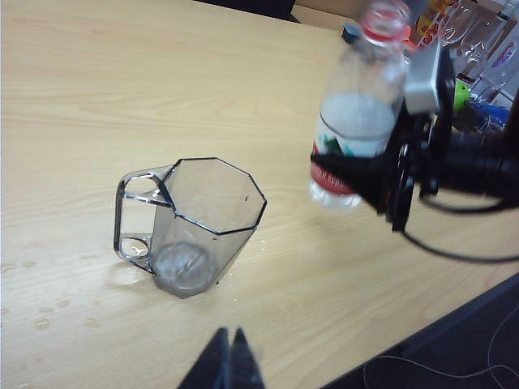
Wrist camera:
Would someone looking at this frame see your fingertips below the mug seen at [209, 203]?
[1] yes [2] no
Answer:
[1]
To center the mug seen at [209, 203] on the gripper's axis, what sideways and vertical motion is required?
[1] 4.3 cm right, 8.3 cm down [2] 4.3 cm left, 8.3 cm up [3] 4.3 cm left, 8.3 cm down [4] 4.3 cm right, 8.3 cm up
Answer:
[3]
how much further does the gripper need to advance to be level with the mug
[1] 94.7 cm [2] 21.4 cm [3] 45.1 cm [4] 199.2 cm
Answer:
[2]
